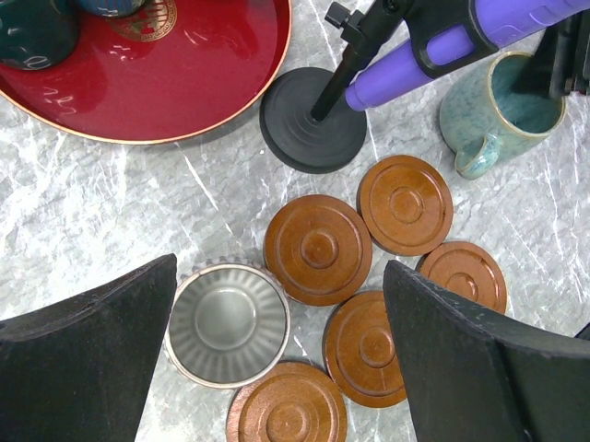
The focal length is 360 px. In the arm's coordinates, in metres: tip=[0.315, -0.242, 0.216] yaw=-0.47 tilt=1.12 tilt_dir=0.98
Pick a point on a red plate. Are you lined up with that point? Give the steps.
Red plate: at (162, 74)
Going straight down, the gripper lands at: (239, 287)
Gap right in the picture ≈ -0.085 m
Gap up in the picture ≈ 0.205 m
Picture right, in the arm's axes = (cos(yaw), sin(yaw)) = (cos(-0.47), sin(-0.47)) = (0.892, -0.453)
Picture up, in the arm's axes = (-sin(yaw), cos(yaw)) = (0.453, 0.892)
Move = gap right × picture right + gap up × picture up = -0.085 × (0.892, -0.453) + 0.205 × (0.453, 0.892) = (0.017, 0.221) m
Goal = tip + move = (0.315, -0.242) + (0.017, 0.221) = (0.332, -0.021) m
Length of the move = √(0.017² + 0.221²) = 0.222 m
Lined up (within 0.02 m)? 0.222 ≥ 0.02, so no
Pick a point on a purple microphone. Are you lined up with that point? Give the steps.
Purple microphone: at (507, 20)
Going straight down, the gripper lands at: (239, 287)
Gap right in the picture ≈ 0.104 m
Gap up in the picture ≈ 0.120 m
Picture right, in the arm's axes = (cos(yaw), sin(yaw)) = (cos(-0.47), sin(-0.47)) = (0.892, -0.453)
Picture up, in the arm's axes = (-sin(yaw), cos(yaw)) = (0.453, 0.892)
Move = gap right × picture right + gap up × picture up = 0.104 × (0.892, -0.453) + 0.120 × (0.453, 0.892) = (0.147, 0.060) m
Goal = tip + move = (0.315, -0.242) + (0.147, 0.060) = (0.462, -0.182) m
Length of the move = √(0.147² + 0.060²) = 0.159 m
Lined up (within 0.02 m)? 0.159 ≥ 0.02, so no
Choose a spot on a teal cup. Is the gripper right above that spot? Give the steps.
Teal cup: at (492, 123)
Going straight down, the gripper lands at: (239, 287)
Gap right in the picture ≈ 0.231 m
Gap up in the picture ≈ 0.160 m
Picture right, in the arm's axes = (cos(yaw), sin(yaw)) = (cos(-0.47), sin(-0.47)) = (0.892, -0.453)
Picture up, in the arm's axes = (-sin(yaw), cos(yaw)) = (0.453, 0.892)
Move = gap right × picture right + gap up × picture up = 0.231 × (0.892, -0.453) + 0.160 × (0.453, 0.892) = (0.279, 0.038) m
Goal = tip + move = (0.315, -0.242) + (0.279, 0.038) = (0.594, -0.204) m
Length of the move = √(0.279² + 0.038²) = 0.282 m
Lined up (within 0.02 m)? 0.282 ≥ 0.02, so no
